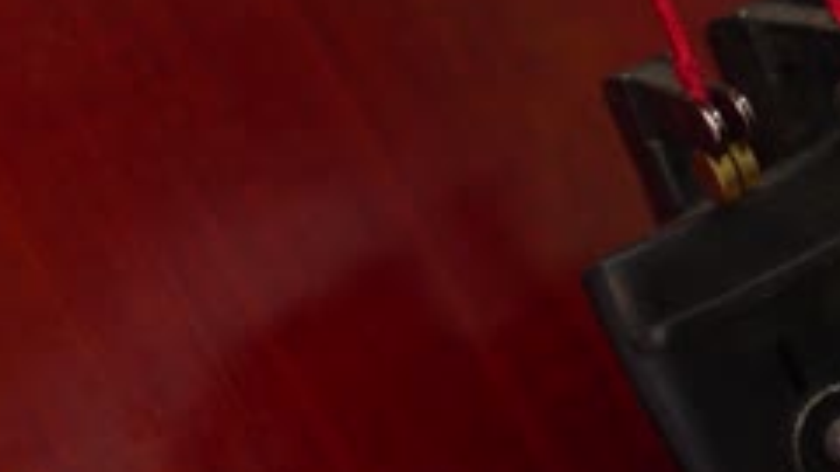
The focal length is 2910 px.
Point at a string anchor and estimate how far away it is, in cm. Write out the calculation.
Pixel: (684, 138)
Edges: (617, 75), (743, 194)
Span in pixels = √((743 − 617)² + (194 − 75)²) = 173 px
Physical span ≈ 1.3 cm
Depth = focal length × physical span / span in pixels = 2910 × 1.3 / 173 = 21.9 cm
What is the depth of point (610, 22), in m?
0.236
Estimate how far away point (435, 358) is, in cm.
21.5
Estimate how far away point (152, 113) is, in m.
0.209
